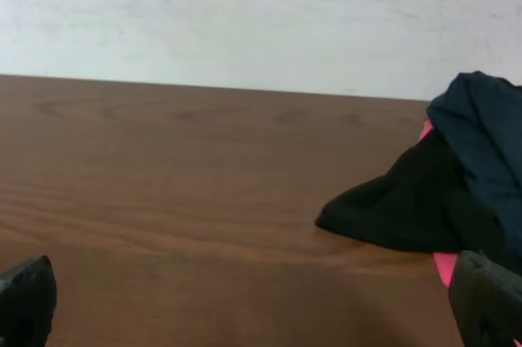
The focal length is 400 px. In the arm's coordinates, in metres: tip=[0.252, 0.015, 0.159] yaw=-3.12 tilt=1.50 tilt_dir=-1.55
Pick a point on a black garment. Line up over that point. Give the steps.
Black garment: pixel (411, 211)
Spot straight below the gripper: below the picture
Gap right in the picture ≈ 0.142 m
Gap up in the picture ≈ 0.216 m
Picture right, in the arm's axes = (cos(yaw), sin(yaw)) = (cos(-3.12), sin(-3.12)) = (-1.000, -0.022)
Picture up, in the arm's axes = (-sin(yaw), cos(yaw)) = (0.022, -1.000)
Move = gap right × picture right + gap up × picture up = 0.142 × (-1.000, -0.022) + 0.216 × (0.022, -1.000) = (-0.137, -0.219) m
Target = tip + move = (0.252, 0.015) + (-0.137, -0.219) = (0.115, -0.204) m
Distance to move = √((-0.137)² + (-0.219)²) = 0.258 m
Already lined up (within 0.02 m)? 0.258 ≥ 0.02, so no
